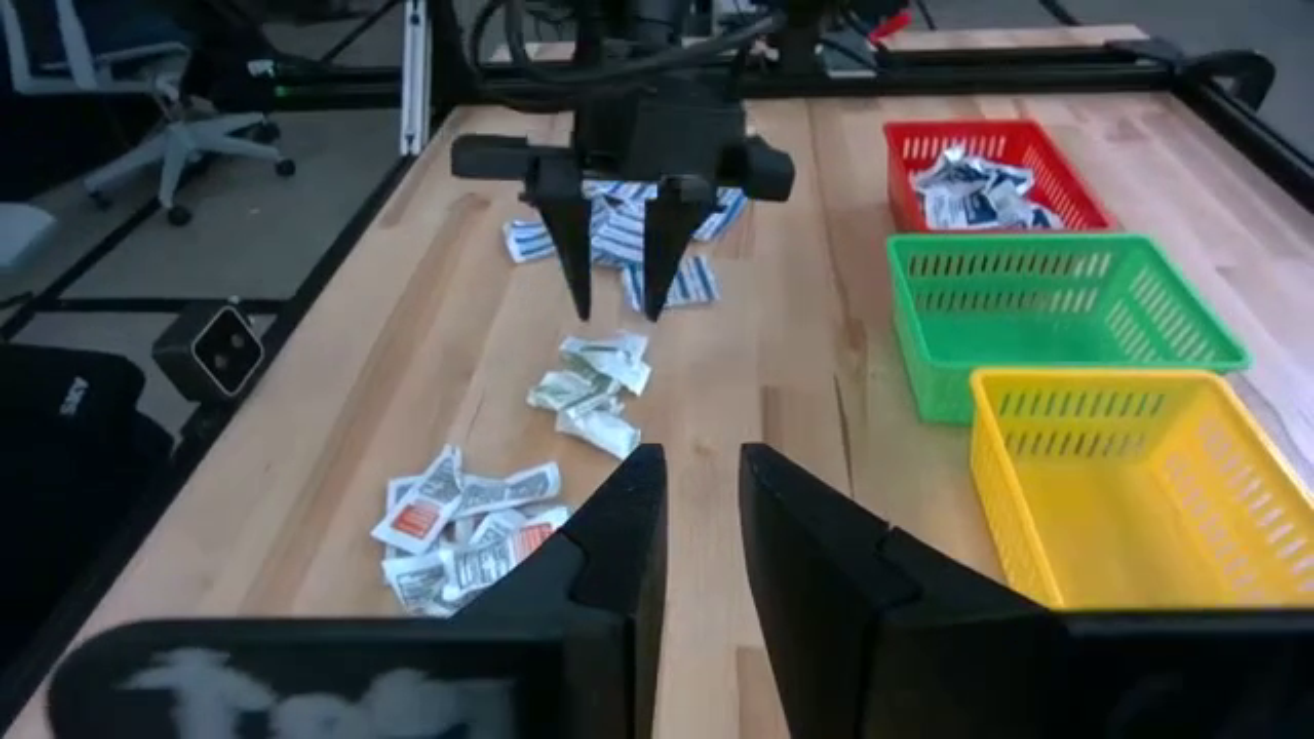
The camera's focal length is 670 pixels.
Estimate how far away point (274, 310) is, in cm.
188.4
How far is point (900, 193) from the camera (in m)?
0.479
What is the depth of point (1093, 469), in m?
0.335
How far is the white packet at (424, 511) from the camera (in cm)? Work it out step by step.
Physical size ≈ 4.7 cm
Edges: (396, 544), (459, 472)
Size in the image = √((459 − 396)² + (544 − 472)²) = 96 px
Distance = focal length × physical size / size in the image = 670 × 4.7 / 96 = 32.8 cm
